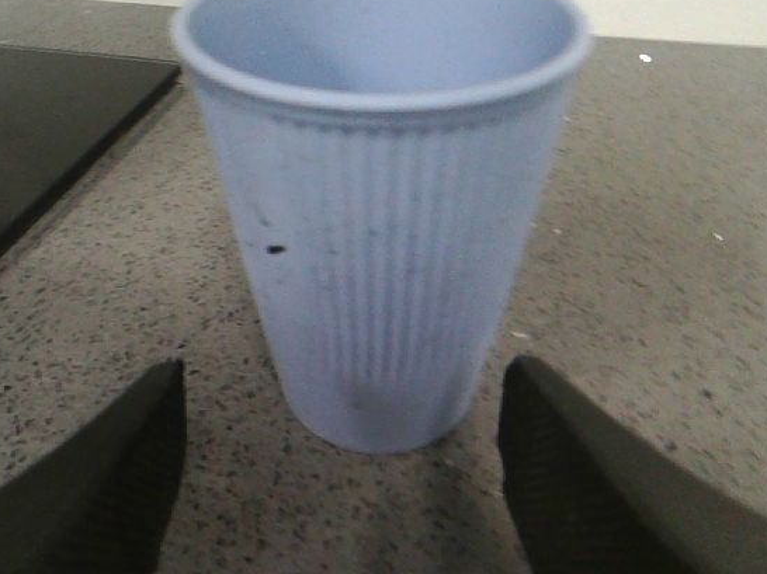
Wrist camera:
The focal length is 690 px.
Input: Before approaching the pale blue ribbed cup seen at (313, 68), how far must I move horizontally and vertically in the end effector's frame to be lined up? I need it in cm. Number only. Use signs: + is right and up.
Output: -0.9, 4.6
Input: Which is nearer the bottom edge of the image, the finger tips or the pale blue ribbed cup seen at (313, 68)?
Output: the finger tips
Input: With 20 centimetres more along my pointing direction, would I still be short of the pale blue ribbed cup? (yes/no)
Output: no
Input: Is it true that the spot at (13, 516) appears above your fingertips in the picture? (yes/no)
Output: no
